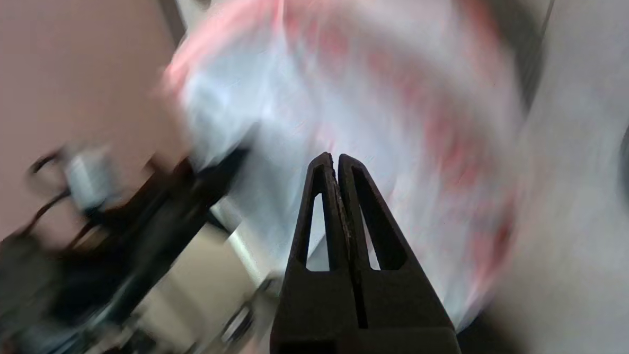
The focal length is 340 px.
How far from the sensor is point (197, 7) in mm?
618

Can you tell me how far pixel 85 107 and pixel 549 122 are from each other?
68.9cm

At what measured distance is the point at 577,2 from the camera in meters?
0.30

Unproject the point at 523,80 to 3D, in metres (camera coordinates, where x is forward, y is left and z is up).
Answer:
(0.366, -0.223, 0.103)

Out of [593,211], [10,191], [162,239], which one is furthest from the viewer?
[10,191]

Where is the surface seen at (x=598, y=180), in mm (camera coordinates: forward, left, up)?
(377, -313, -4)

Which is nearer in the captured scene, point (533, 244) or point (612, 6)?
point (612, 6)

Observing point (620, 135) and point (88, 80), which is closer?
point (620, 135)

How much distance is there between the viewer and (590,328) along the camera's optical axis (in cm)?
49.1

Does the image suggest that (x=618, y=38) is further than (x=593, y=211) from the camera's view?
No

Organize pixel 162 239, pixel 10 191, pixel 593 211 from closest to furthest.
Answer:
pixel 162 239, pixel 593 211, pixel 10 191

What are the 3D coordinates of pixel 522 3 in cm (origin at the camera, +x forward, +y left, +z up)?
(32.8, -19.9, 16.6)

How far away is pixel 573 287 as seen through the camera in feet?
1.55

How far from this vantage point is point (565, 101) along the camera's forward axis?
0.35 metres

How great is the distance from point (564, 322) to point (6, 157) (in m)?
0.89

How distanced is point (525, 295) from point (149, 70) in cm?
77.0

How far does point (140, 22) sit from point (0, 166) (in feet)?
1.08

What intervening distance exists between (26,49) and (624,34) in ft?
2.38

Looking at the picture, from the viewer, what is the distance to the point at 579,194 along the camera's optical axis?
0.40m

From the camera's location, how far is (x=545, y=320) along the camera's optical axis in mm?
536

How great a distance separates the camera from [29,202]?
0.55 meters

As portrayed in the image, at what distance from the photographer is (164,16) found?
647 mm

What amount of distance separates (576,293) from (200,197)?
51.7 centimetres
